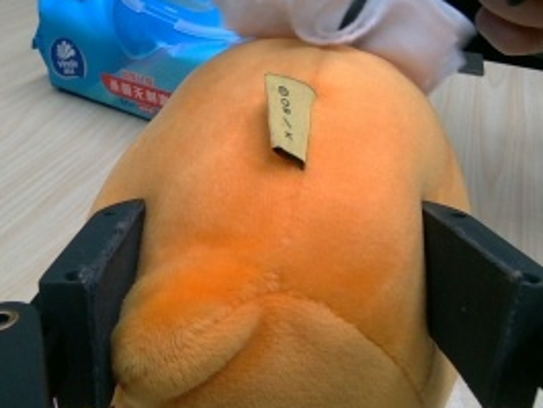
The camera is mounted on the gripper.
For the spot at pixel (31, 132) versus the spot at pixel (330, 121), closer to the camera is the spot at pixel (330, 121).
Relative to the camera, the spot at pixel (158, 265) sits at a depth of 79 mm.
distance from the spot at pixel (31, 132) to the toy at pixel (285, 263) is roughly 264 mm
